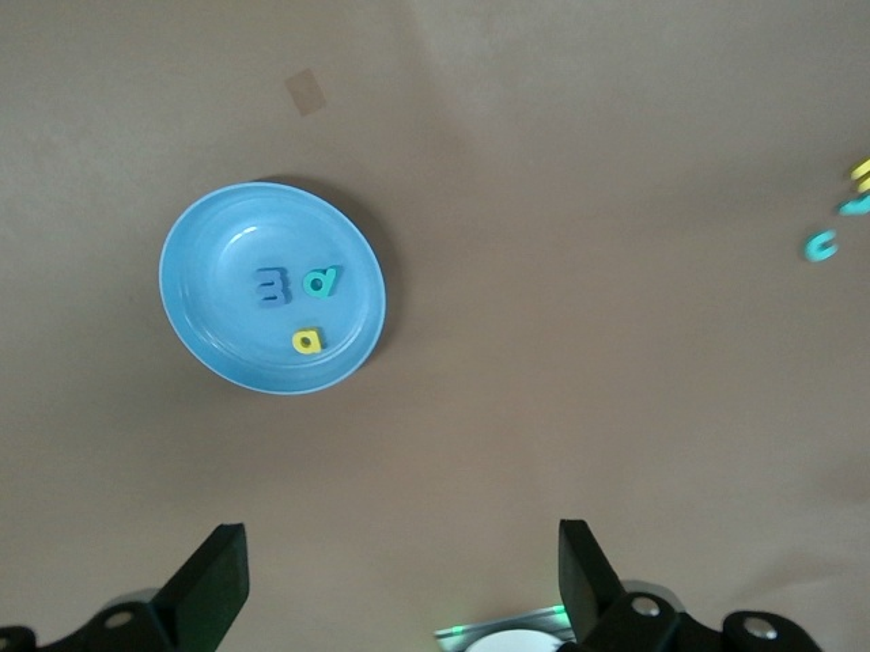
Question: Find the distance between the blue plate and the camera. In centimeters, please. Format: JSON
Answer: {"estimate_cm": 47.9}

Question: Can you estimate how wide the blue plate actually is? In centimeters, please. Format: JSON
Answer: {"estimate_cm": 19.8}

